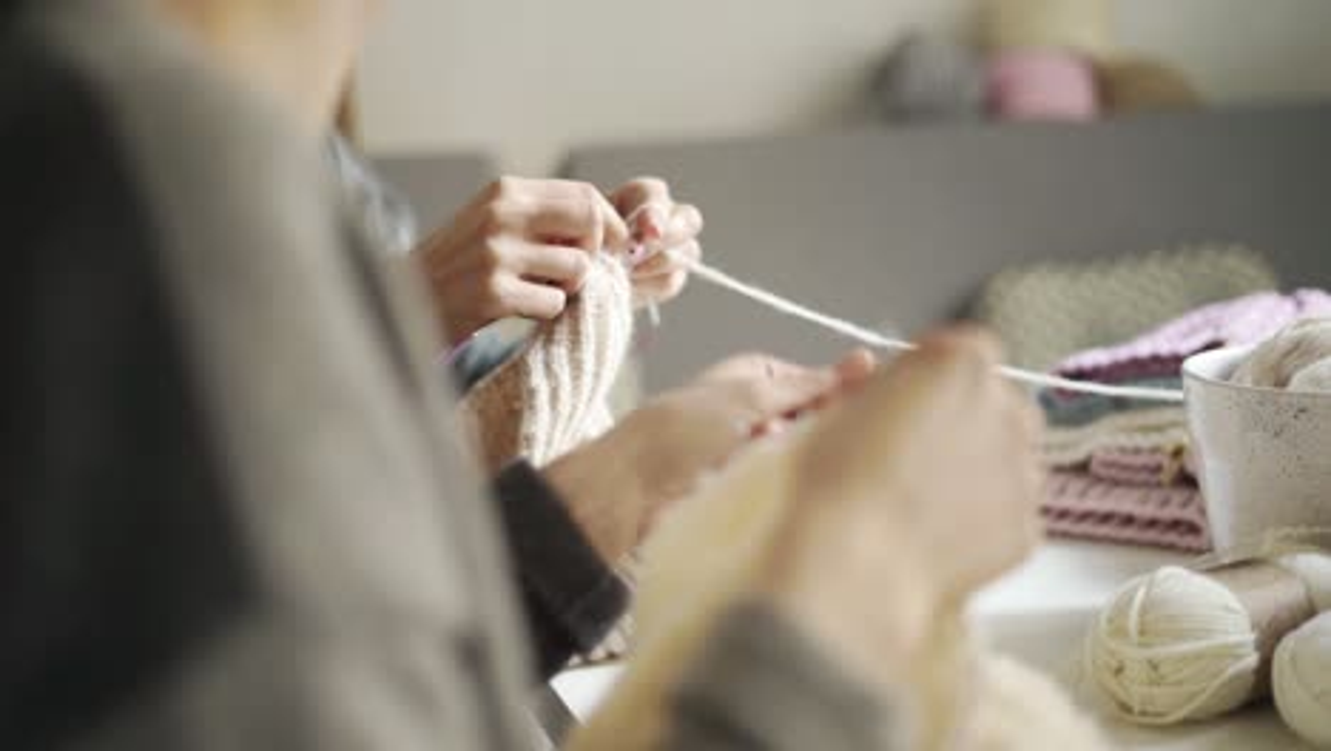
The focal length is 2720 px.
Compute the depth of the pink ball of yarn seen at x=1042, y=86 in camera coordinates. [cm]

About 291.8 cm.

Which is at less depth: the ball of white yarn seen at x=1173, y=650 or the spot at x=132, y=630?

It looks like the spot at x=132, y=630 is nearer.

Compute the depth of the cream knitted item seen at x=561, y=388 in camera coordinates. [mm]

About 1530 mm from the camera.

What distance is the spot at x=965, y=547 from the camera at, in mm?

I'd estimate 1034 mm.

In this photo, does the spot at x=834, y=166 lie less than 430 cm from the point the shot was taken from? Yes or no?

yes

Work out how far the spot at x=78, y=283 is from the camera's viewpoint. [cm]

89.3 cm.

